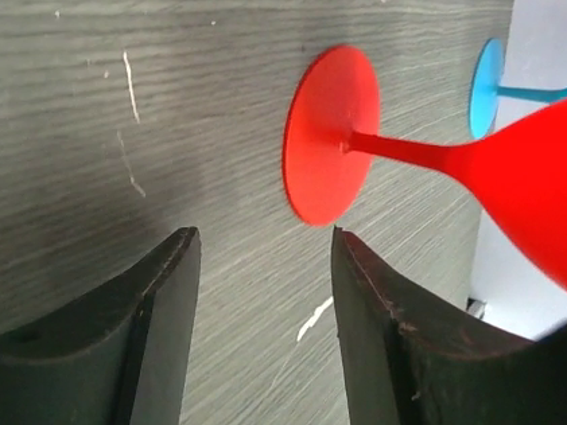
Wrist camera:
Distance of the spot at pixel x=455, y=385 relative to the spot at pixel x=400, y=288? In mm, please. 50 millimetres
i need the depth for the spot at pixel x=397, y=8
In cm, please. 24 centimetres
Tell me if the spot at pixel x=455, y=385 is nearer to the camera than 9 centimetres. yes
